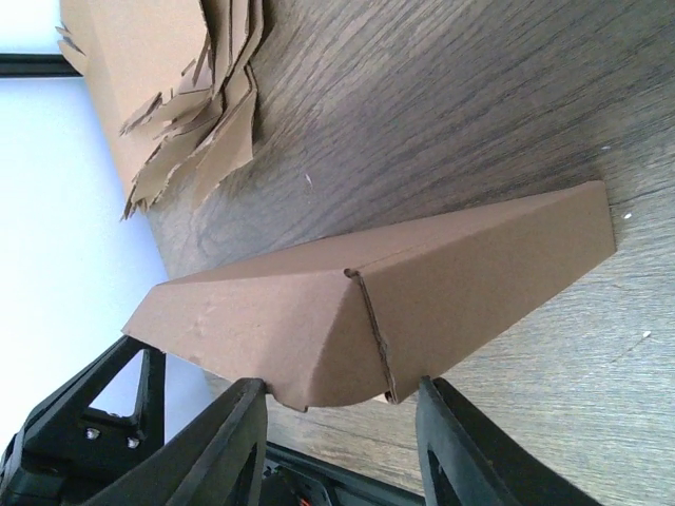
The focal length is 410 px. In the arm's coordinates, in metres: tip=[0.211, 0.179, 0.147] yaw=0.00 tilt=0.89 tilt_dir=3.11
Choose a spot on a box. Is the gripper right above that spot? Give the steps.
Box: at (341, 320)
Going straight down, the gripper lands at: (593, 252)
Error right in the image ≈ 0.000 m
Error up in the image ≈ 0.022 m (measured in the arm's xy plane; from this camera angle, the point appears below the landing spot)
Image right, in the arm's axes = (cos(yaw), sin(yaw)) = (cos(0.00), sin(0.00)) = (1.000, 0.000)
Image up, in the arm's axes = (-sin(yaw), cos(yaw)) = (0.000, 1.000)
Move = error right × image right + error up × image up = 0.000 × (1.000, 0.000) + 0.022 × (0.000, 1.000) = (0.000, 0.022) m
Goal = tip + move = (0.211, 0.179) + (0.000, 0.022) = (0.211, 0.201) m
Distance to move = √(0.000² + 0.022²) = 0.022 m
Lined up (within 0.02 m)? 0.022 ≥ 0.02, so no
